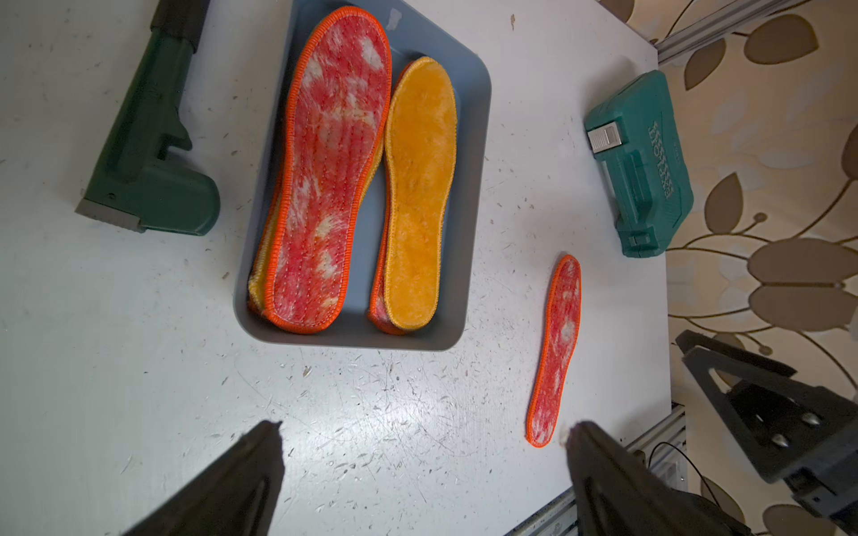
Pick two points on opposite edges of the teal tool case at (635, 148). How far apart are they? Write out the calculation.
Physical span: about 24.6 cm
Opposite edges: (622, 88), (660, 253)
Span in the image = sqrt((660 - 622)^2 + (253 - 88)^2) = 169 px
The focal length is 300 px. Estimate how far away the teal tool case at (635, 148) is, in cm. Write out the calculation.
Depth = focal length * physical span / span in the image = 300 * 24.6 / 169 = 43.7 cm
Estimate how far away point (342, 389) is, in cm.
25.9
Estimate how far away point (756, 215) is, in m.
0.564
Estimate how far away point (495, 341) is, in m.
0.357
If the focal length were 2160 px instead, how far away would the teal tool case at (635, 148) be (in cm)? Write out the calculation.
Depth = focal length * physical span / span in the image = 2160 * 24.6 / 169 = 314.4 cm
